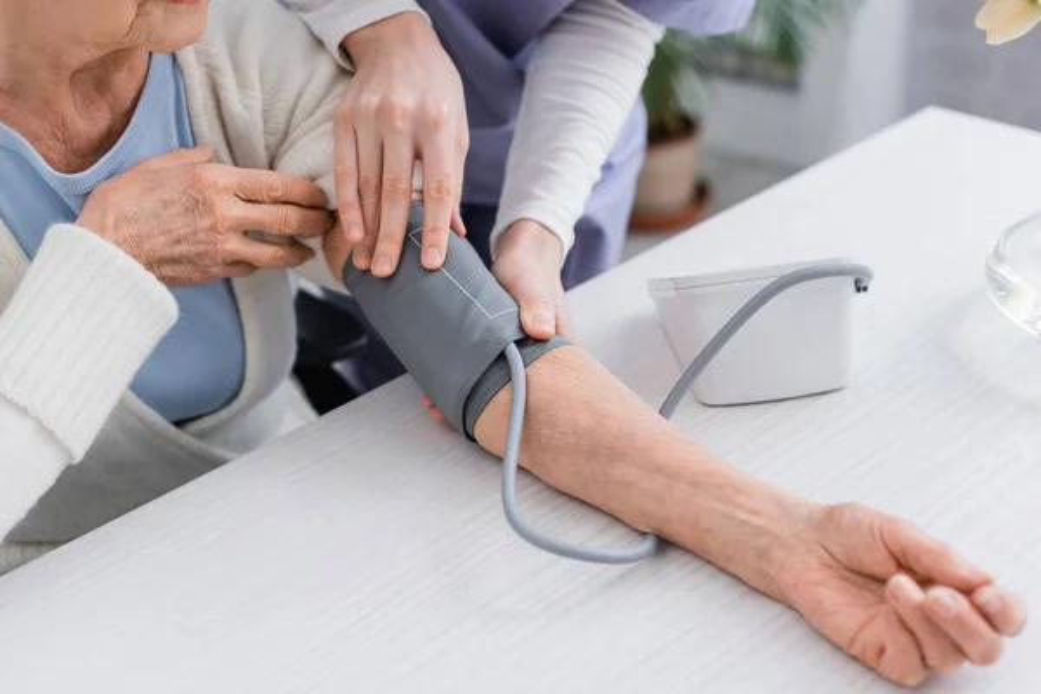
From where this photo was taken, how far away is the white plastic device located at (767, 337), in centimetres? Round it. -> Around 118 cm.
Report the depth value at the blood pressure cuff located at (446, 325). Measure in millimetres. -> That's 1187 mm.
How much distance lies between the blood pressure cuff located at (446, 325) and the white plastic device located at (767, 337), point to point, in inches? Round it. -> Around 8 in.
